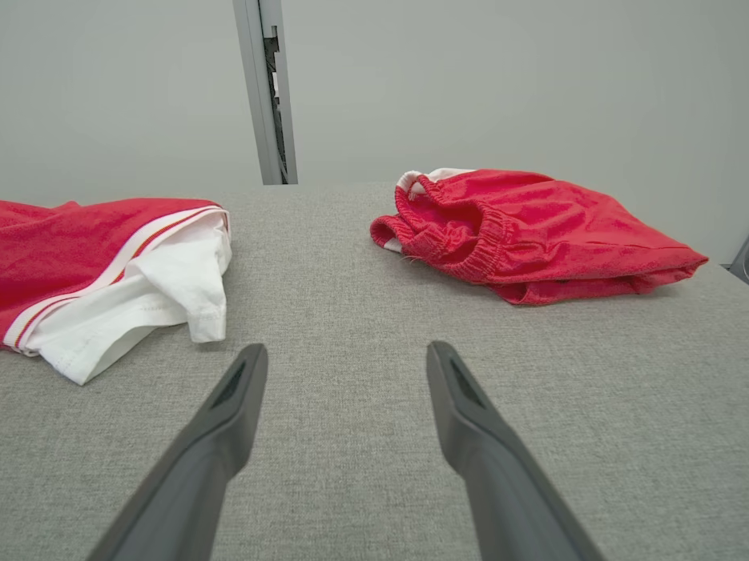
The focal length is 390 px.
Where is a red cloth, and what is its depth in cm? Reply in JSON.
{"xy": [528, 234], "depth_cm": 23.0}
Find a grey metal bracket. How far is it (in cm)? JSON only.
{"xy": [745, 257], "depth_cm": 75.2}
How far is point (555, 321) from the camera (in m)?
0.234
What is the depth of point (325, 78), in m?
0.513
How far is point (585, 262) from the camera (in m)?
0.231
